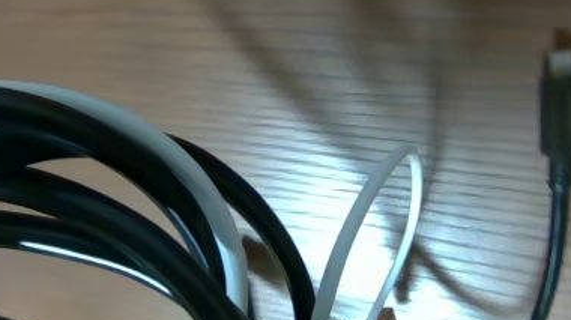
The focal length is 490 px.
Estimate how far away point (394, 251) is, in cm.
16.7
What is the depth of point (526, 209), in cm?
14.5
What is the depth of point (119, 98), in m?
0.181
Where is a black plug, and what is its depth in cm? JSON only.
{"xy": [567, 65], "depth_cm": 12.6}
